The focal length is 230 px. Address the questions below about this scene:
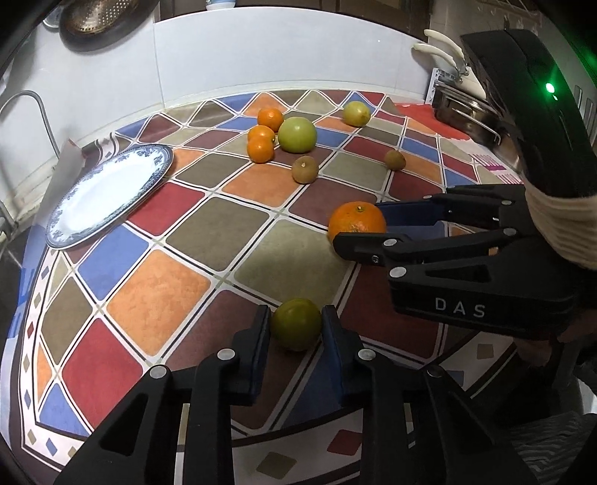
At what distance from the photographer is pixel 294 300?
112mm

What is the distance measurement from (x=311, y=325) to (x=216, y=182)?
0.181m

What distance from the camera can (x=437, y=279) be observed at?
2.74 inches

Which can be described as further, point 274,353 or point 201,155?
point 201,155

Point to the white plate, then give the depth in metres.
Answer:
(108, 194), 0.212 metres

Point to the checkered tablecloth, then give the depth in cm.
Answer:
(209,239), 16.9 cm

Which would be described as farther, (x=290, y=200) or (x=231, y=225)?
(x=290, y=200)

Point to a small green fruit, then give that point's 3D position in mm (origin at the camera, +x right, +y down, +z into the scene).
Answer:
(297,325), at (1, 33, 101)

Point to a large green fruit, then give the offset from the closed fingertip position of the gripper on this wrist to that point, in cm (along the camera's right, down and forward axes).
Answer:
(297,134), offset (0.3, -17.2, 11.0)

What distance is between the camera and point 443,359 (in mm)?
110

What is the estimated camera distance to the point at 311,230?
0.582 ft

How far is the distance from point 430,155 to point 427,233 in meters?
0.212

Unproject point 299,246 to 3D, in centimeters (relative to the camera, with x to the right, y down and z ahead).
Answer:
(0.2, -0.5, 16.7)

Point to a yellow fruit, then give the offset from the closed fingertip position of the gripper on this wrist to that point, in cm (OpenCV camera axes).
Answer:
[356, 113], offset (10.1, -26.6, 18.8)

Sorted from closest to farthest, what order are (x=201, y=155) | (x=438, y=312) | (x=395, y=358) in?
(x=438, y=312), (x=395, y=358), (x=201, y=155)

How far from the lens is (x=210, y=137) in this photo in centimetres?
30.3

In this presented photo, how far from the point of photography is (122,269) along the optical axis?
0.482 feet

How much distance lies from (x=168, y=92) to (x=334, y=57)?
357mm

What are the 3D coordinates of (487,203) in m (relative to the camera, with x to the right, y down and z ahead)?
(0.115, -0.030, 0.099)

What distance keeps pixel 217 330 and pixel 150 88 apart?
0.454 metres

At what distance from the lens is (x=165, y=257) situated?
0.156 metres

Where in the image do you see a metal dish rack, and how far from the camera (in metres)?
[466,108], 0.376 metres

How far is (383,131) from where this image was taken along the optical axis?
34.2cm
